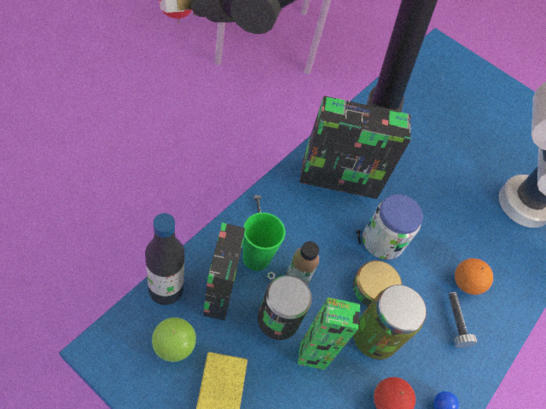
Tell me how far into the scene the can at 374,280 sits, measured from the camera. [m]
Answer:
~0.993 m
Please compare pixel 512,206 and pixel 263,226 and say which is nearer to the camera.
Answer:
Pixel 263,226
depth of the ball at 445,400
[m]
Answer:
~0.893 m
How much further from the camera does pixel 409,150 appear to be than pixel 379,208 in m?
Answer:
~0.214 m
